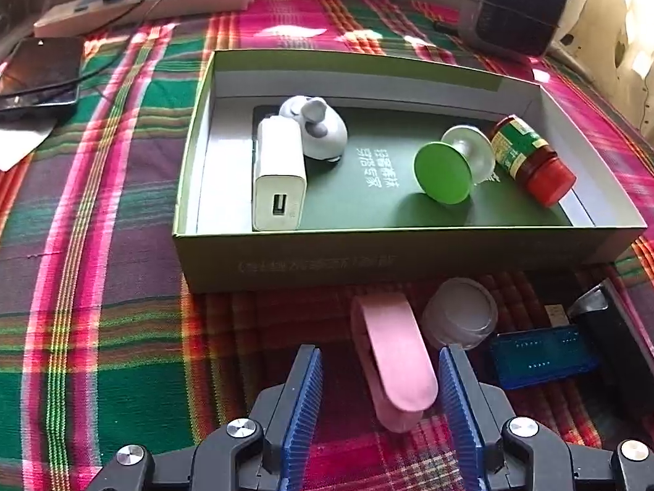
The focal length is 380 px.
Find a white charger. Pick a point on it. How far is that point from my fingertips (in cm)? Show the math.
Where the fingertips would meet: at (377, 356), depth ≈ 13.1 cm
White charger: at (279, 174), depth ≈ 13.7 cm
Ahead = object depth − fingertip depth = 13.7 − 13.1 = 0.6 cm
Right of the fingertips ≈ -3.7 cm
Down from the fingertips ≈ -6.6 cm
Distance = √(ahead² + right² + down²) = √(0.6² + (-3.7)² + (-6.6)²) = 7.6 cm
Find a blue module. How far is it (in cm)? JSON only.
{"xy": [543, 359], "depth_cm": 14.2}
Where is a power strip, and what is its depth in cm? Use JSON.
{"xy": [145, 4], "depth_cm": 27.4}
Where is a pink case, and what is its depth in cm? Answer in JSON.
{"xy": [398, 362], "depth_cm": 11.9}
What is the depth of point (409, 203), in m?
0.193
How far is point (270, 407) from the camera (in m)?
0.086
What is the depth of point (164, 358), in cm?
12.0
